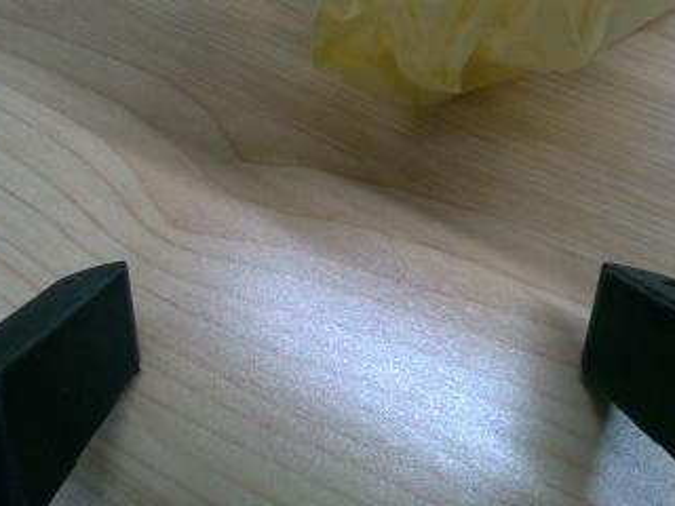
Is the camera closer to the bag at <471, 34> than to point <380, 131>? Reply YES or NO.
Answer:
YES
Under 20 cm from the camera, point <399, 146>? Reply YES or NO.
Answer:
YES
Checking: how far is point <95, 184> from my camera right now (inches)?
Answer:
4.5 in
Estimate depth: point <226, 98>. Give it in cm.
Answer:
12.9 cm
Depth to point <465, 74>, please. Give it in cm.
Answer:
11.7 cm
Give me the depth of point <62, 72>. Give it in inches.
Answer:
5.2 in
